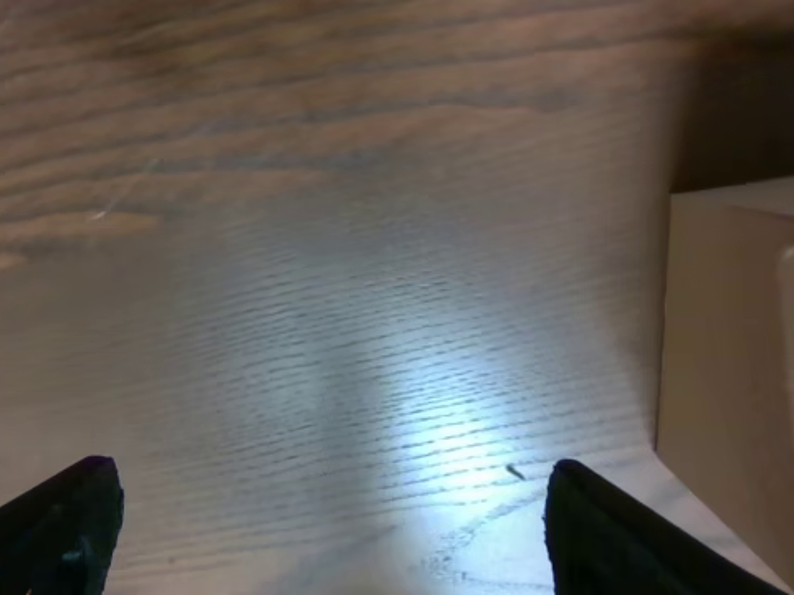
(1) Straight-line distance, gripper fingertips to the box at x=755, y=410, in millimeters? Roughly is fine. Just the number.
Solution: 172
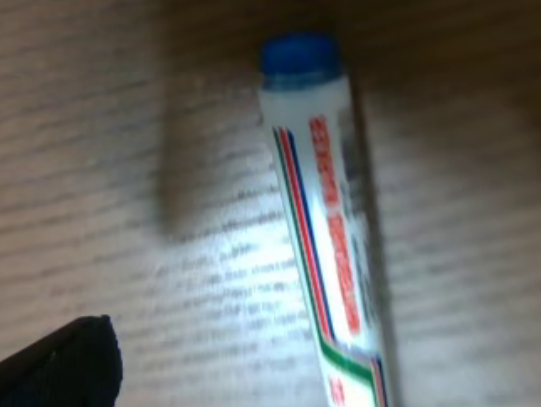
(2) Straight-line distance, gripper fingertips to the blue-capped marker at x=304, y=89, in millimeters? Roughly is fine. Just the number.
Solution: 47
